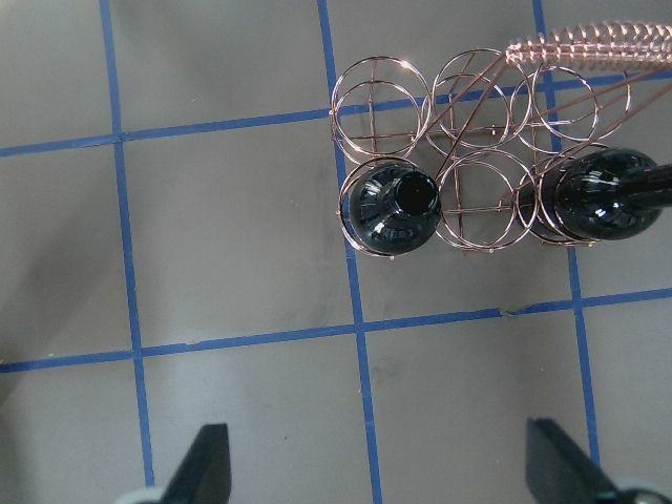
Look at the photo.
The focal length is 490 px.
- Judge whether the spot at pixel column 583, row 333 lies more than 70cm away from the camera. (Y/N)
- N
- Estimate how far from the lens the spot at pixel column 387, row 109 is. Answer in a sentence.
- The spot at pixel column 387, row 109 sits about 53.3cm away.
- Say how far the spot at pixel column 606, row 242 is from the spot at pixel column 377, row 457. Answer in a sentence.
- My estimate is 34.1cm.
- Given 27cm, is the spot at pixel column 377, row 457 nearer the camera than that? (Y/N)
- N
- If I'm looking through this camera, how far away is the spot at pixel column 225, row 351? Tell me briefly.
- Somewhere near 52.9cm.
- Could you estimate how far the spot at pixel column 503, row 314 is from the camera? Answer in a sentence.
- I'd estimate 52.6cm.
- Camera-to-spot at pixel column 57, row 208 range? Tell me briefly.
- 53.5cm.
